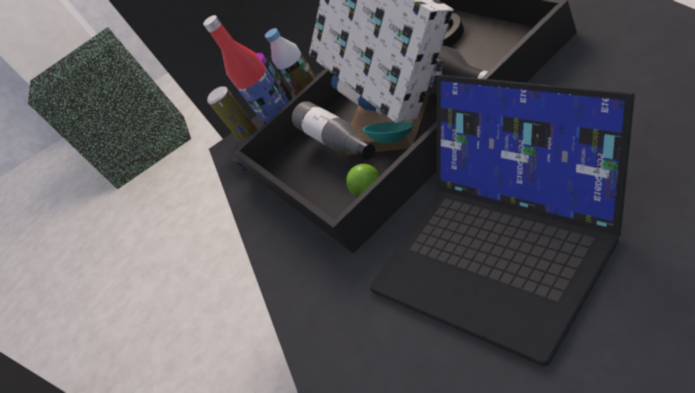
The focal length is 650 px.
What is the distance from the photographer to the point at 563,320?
847 mm

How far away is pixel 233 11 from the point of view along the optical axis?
1799 millimetres

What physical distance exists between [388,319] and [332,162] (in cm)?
42.4

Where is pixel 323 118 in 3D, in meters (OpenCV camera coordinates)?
(-0.047, -0.153, 1.273)

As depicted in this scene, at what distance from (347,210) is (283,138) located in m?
0.390

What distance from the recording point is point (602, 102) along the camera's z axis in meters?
0.861

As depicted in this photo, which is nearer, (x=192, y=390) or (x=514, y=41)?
(x=514, y=41)

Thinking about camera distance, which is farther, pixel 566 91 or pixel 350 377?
pixel 350 377

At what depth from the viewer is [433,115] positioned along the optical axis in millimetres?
1269

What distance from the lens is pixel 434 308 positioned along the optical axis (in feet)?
3.132

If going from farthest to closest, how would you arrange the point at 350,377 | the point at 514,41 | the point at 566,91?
the point at 514,41 → the point at 350,377 → the point at 566,91

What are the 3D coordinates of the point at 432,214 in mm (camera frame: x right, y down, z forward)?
(141, 29, 1082)

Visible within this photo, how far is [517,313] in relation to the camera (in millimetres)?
886

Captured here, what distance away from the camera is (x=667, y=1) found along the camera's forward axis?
1.176 metres

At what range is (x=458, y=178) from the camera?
107.2 centimetres

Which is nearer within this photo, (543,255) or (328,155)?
(543,255)

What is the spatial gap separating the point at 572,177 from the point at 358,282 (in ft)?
1.235

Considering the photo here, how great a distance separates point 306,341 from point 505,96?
0.490 metres

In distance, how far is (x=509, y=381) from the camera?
84.0 cm

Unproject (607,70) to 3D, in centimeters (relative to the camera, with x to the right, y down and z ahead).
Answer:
(45.0, -21.8, 113.0)

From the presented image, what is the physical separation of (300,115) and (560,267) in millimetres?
632

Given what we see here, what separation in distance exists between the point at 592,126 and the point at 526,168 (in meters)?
0.123

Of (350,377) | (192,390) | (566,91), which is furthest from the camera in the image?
(192,390)
